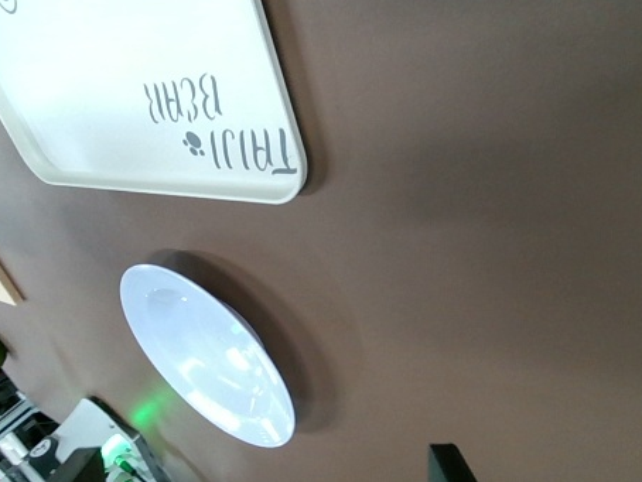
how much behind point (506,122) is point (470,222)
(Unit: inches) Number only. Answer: 1.6
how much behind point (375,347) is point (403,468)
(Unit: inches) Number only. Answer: 2.8
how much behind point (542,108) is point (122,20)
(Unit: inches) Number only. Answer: 5.0
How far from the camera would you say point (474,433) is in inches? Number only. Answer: 15.2
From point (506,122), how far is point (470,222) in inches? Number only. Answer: 2.4
